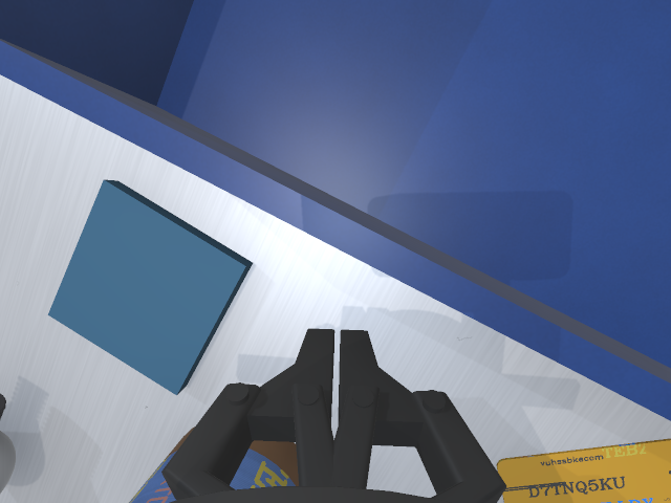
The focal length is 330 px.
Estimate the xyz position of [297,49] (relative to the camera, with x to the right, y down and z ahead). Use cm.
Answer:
(-1.3, -6.7, 10.8)

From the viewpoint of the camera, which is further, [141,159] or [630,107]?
[141,159]

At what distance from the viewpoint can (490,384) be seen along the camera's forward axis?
12.0 centimetres

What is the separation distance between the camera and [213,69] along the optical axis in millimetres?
112

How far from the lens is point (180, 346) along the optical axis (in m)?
0.13

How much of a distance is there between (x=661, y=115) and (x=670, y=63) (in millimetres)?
15

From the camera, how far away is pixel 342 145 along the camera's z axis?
11.1cm

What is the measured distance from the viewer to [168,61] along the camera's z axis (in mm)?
112

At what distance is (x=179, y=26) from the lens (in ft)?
0.36

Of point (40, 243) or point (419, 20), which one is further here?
point (40, 243)

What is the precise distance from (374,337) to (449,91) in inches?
3.48

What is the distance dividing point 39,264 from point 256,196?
13.2cm

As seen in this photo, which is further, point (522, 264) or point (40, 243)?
point (40, 243)

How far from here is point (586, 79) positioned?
0.10 m

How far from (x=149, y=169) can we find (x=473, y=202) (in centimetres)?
11.9

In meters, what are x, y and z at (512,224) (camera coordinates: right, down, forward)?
(0.059, -0.009, 0.108)

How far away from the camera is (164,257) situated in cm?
12.1

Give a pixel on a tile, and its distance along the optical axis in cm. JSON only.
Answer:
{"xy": [147, 286], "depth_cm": 12.4}
